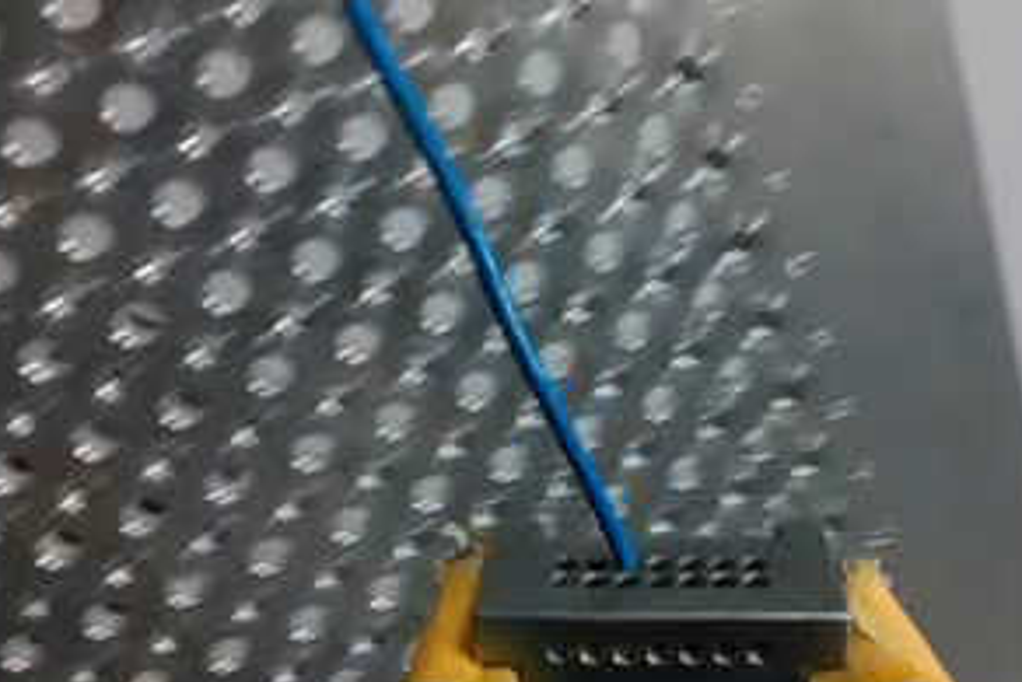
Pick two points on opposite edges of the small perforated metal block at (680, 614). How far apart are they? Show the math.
Actual size ≈ 4.0 cm
Endpoints: (477, 617), (844, 613)
Apparent size = sqrt((844 - 477)^2 + (617 - 613)^2) = 367 px
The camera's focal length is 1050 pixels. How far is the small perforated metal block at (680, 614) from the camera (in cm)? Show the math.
Distance from the camera = focal length * actual size / apparent size = 1050 * 4.0 / 367 = 11.4 cm
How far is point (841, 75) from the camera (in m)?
0.236
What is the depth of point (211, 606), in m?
0.249
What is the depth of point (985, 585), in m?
0.295
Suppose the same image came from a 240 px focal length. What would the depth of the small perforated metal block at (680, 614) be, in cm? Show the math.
Distance from the camera = focal length * actual size / apparent size = 240 * 4.0 / 367 = 2.6 cm
